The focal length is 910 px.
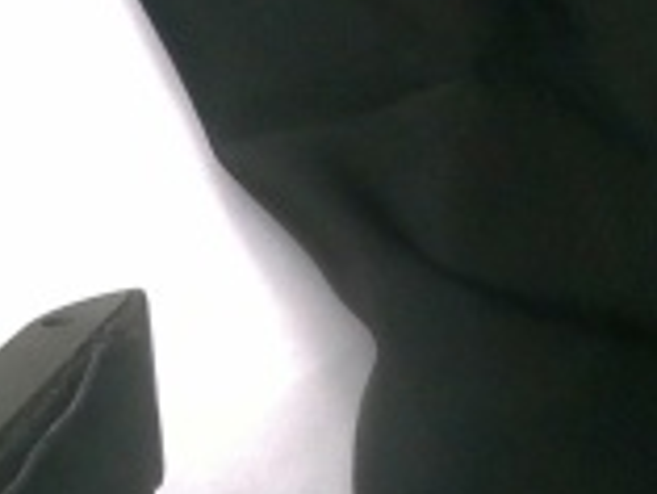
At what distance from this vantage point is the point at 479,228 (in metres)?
0.121

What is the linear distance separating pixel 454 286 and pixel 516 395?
0.65 inches

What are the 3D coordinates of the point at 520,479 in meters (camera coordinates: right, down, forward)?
(0.023, 0.027, 0.103)

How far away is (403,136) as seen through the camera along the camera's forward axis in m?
0.140

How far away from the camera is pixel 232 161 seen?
14.6 centimetres

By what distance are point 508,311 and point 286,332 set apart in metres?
0.035

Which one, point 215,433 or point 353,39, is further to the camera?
point 353,39

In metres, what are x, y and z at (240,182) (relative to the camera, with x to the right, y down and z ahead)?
(-0.013, -0.010, 0.145)

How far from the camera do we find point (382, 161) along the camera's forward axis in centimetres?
14.0

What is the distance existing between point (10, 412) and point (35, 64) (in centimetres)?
9.6

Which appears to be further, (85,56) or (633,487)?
(85,56)

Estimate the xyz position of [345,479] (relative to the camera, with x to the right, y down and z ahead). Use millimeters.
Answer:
(3, 32, 124)

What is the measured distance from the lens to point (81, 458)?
0.270 feet

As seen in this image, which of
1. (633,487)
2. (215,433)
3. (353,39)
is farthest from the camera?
(353,39)

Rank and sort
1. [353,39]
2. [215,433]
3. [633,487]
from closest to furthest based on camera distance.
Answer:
[633,487]
[215,433]
[353,39]

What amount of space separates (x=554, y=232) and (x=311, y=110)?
0.154 feet

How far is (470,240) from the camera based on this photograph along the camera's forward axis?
4.69 inches

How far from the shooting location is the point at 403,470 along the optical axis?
0.104 m

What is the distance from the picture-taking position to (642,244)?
4.97 inches

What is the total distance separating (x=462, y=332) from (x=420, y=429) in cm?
1.5

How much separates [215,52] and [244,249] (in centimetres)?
3.6

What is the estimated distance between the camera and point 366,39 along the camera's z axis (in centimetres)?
15.3
